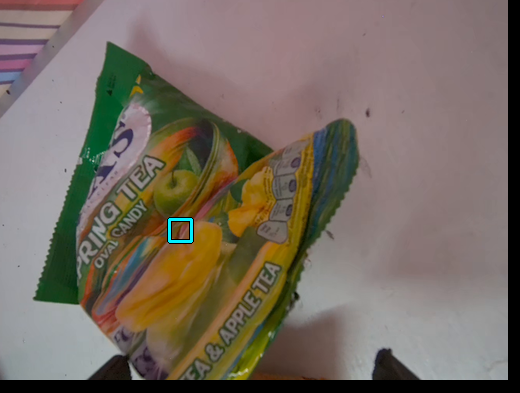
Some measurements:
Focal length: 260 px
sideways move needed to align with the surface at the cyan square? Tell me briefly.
1.1 inches to the left, roughly.
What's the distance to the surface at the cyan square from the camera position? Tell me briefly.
Somewhere near 4.5 inches.
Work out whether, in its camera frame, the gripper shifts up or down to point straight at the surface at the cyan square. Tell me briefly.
Shift up, then it points at the surface at the cyan square.
